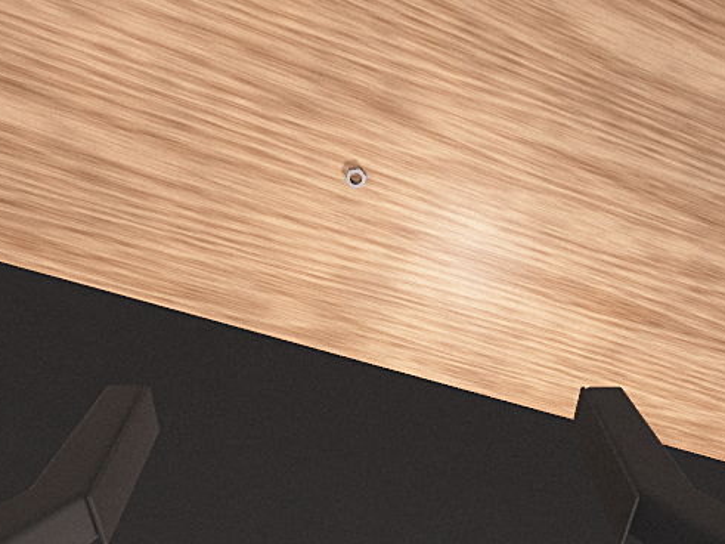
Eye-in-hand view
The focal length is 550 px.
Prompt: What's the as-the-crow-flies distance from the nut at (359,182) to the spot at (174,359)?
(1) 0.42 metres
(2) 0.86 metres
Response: 1

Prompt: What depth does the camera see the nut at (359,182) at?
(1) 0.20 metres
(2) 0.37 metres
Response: 2

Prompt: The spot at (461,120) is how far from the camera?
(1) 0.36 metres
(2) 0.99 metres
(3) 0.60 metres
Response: 1

